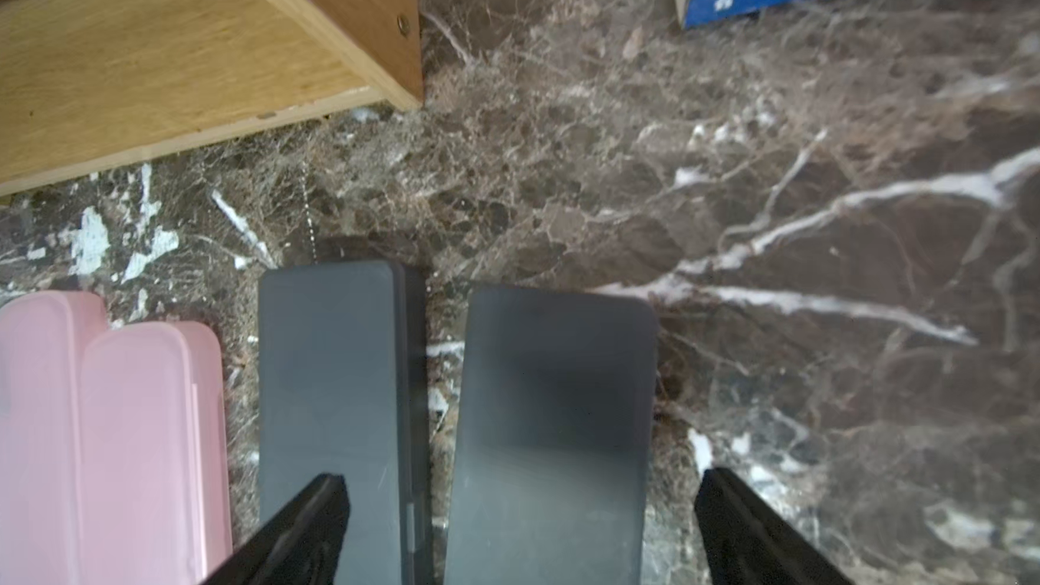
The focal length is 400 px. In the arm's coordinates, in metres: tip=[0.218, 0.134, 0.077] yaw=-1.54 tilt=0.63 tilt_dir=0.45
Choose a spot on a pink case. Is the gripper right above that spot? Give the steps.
Pink case: pixel (112, 529)
Where the gripper would land: (553, 442)
Error right in the image ≈ -0.224 m
Error up in the image ≈ -0.059 m
Image right, in the arm's axes = (cos(yaw), sin(yaw)) = (cos(-1.54), sin(-1.54)) = (0.031, -1.000)
Image up, in the arm's axes = (-sin(yaw), cos(yaw)) = (1.000, 0.031)
Move = error right × image right + error up × image up = -0.224 × (0.031, -1.000) + (-0.059) × (1.000, 0.031) = (-0.066, 0.222) m
New position = tip + move = (0.218, 0.134) + (-0.066, 0.222) = (0.152, 0.356) m
Distance to move = √((-0.066)² + 0.222²) = 0.232 m
Lined up (within 0.02 m)? 0.232 ≥ 0.02, so no
